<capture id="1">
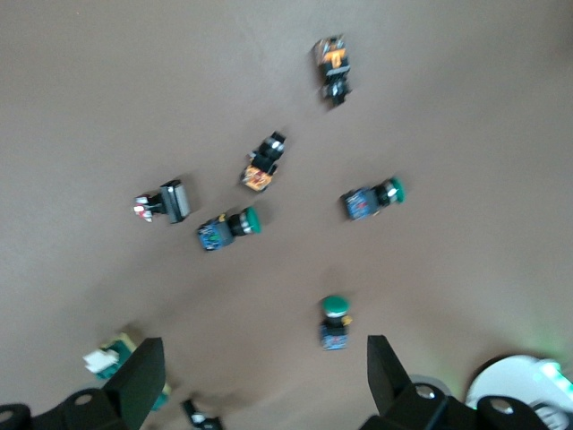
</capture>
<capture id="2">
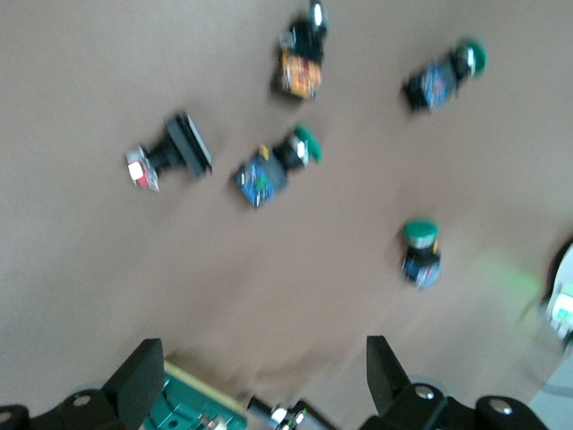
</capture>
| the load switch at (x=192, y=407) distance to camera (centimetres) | 32.7 |
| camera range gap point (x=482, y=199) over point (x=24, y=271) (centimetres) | 16.9 |
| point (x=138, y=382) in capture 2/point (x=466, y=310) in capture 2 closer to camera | point (x=138, y=382) in capture 2 |
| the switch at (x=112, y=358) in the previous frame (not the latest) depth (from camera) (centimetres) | 45.8 |
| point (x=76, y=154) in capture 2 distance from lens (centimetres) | 26.7 |
